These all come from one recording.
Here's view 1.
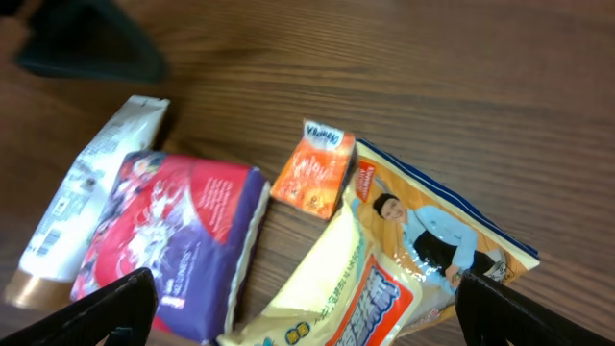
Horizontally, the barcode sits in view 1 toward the left.
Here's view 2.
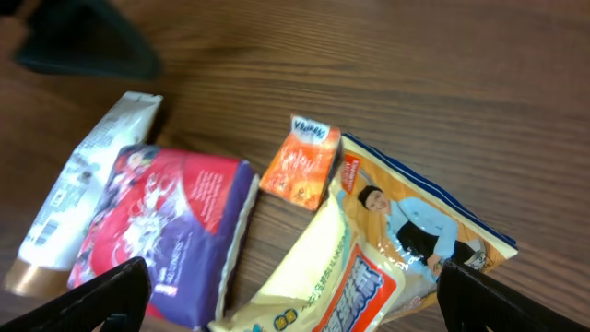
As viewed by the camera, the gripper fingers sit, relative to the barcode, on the right.
